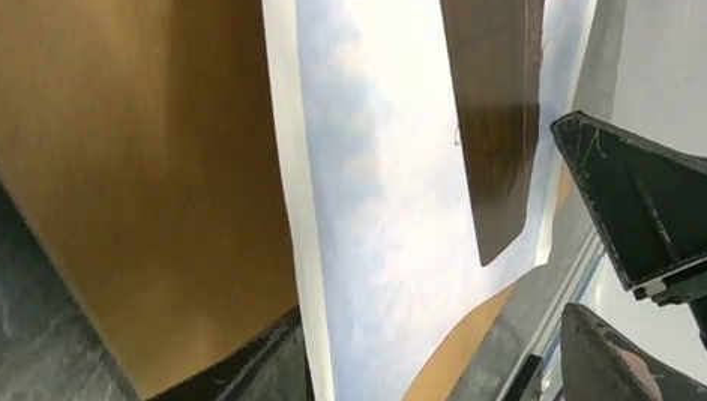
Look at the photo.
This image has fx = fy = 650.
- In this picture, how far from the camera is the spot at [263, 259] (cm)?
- 17.6 centimeters
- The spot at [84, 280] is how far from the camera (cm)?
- 13.3 centimeters
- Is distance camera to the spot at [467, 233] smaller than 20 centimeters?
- no
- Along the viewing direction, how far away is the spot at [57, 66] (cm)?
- 11.6 centimeters
